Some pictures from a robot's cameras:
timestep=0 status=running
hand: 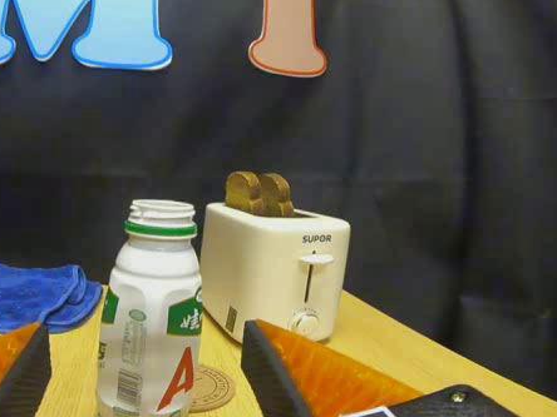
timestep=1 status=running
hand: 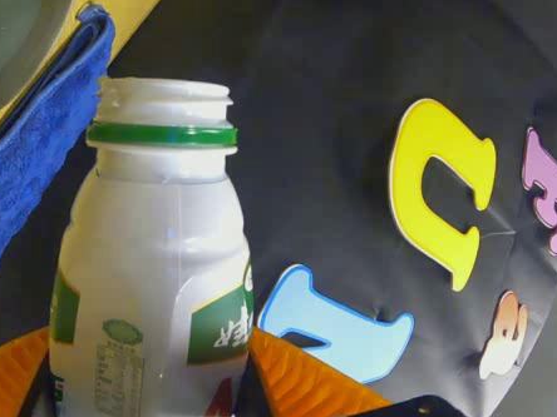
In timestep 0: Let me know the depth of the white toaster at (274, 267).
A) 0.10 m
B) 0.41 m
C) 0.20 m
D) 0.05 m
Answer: B
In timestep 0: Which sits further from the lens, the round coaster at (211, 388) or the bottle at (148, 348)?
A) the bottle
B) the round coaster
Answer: B
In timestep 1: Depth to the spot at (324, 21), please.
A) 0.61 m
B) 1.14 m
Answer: A
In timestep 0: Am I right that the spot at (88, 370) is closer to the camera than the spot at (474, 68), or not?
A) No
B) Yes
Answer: B
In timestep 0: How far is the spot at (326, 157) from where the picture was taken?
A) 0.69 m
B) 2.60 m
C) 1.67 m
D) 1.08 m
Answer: A
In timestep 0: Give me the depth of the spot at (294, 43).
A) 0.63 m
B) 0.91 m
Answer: A
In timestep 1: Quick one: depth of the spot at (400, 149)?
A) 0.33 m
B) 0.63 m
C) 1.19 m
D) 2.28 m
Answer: B
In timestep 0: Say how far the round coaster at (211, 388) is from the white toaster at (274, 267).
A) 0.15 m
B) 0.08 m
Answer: A
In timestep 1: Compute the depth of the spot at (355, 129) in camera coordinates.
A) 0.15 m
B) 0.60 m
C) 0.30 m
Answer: B
